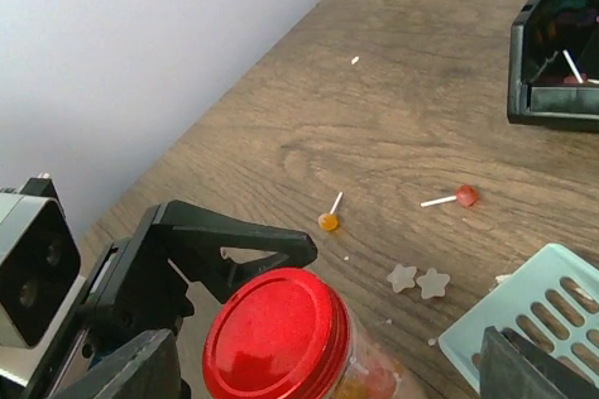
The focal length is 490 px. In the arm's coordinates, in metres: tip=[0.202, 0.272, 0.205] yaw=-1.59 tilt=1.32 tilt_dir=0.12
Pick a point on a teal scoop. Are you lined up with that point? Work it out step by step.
Teal scoop: at (588, 337)
Going straight down, the gripper lands: below the image
Offset right in the image: about 0.051 m
Offset up in the image: about 0.091 m
Image right, in the arm's axes = (cos(yaw), sin(yaw)) = (cos(-1.59), sin(-1.59)) = (-0.019, -1.000)
Image up, in the arm's axes = (-sin(yaw), cos(yaw)) = (1.000, -0.019)
Move = offset right * image right + offset up * image up = 0.051 * (-0.019, -1.000) + 0.091 * (1.000, -0.019) = (0.090, -0.053) m
Target = tip + move = (0.202, 0.272) + (0.090, -0.053) = (0.292, 0.219) m
Distance to move = sqrt(0.090^2 + (-0.053)^2) = 0.104 m
Lined up (within 0.02 m)? 0.104 >= 0.02, so no
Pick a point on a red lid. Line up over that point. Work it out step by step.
Red lid: at (276, 345)
Going straight down, the gripper lands: below the image
Offset right in the image: about -0.061 m
Offset up in the image: about 0.055 m
Image right, in the arm's axes = (cos(yaw), sin(yaw)) = (cos(-1.59), sin(-1.59)) = (-0.019, -1.000)
Image up, in the arm's axes = (-sin(yaw), cos(yaw)) = (1.000, -0.019)
Move = offset right * image right + offset up * image up = -0.061 * (-0.019, -1.000) + 0.055 * (1.000, -0.019) = (0.056, 0.060) m
Target = tip + move = (0.202, 0.272) + (0.056, 0.060) = (0.258, 0.332) m
Distance to move = sqrt(0.056^2 + 0.060^2) = 0.082 m
Lined up before moving (within 0.02 m)? 0.082 >= 0.02, so no
